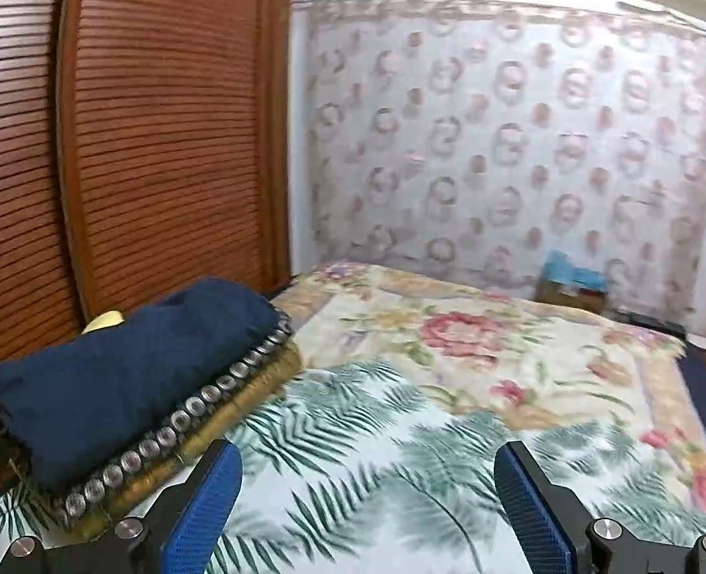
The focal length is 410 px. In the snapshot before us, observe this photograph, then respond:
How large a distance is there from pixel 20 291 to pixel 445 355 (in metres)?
0.941

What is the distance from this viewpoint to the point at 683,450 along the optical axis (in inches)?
22.63

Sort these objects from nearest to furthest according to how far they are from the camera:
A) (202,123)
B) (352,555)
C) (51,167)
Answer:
(352,555) → (51,167) → (202,123)

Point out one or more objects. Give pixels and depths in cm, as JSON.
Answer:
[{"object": "leaf-print bedspread", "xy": [405, 485], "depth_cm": 25.7}]

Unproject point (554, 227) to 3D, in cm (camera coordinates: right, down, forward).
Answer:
(94.1, -30.2, 176.6)

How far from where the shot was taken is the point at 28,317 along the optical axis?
0.667 metres

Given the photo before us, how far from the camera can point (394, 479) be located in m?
0.261

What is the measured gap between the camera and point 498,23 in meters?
1.591

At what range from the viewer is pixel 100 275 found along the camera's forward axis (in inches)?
32.00

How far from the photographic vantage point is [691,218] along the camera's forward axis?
1419 millimetres

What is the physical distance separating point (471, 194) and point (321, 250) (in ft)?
2.976

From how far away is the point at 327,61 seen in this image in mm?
2004

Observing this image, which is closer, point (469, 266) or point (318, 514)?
point (318, 514)

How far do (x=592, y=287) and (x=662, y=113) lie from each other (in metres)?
0.927

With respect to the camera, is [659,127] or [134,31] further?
[659,127]

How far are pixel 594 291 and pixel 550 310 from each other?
1.891ft

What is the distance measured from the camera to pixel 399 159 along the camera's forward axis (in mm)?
2011

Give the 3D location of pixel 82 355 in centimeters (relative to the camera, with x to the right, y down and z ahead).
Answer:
(-22.4, 4.9, 28.3)
